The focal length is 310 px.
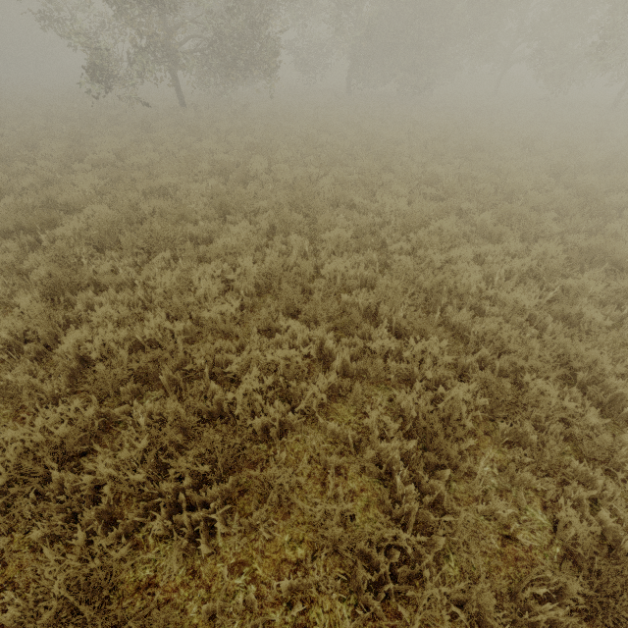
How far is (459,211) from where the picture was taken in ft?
28.0

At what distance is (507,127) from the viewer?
16953mm

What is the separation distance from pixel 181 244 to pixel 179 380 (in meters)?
3.72

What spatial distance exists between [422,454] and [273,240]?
5449mm

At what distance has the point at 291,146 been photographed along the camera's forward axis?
40.4 feet

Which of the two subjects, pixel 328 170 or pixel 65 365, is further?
pixel 328 170

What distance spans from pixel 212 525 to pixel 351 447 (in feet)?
4.99

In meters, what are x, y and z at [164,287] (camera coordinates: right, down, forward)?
(-2.47, -0.45, 5.19)

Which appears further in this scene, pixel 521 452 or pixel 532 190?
pixel 532 190

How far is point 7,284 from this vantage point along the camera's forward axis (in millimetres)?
5539

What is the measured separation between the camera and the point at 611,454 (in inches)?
137

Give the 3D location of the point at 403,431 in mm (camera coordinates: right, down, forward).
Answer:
(985, 1287, 3445)

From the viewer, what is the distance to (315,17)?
26.4 m

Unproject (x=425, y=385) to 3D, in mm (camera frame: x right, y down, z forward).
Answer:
(1412, 902, 3980)

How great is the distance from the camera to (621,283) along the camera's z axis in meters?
5.22

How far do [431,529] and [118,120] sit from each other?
21076 mm

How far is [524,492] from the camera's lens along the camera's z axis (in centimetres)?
316

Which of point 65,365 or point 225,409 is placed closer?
point 225,409

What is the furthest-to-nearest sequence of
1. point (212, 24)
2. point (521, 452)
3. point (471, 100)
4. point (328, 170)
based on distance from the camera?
point (471, 100) > point (212, 24) > point (328, 170) > point (521, 452)

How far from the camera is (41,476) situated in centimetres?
323

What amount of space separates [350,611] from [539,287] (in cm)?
547

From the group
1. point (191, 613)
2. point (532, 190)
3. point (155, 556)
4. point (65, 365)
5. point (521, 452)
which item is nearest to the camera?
point (191, 613)
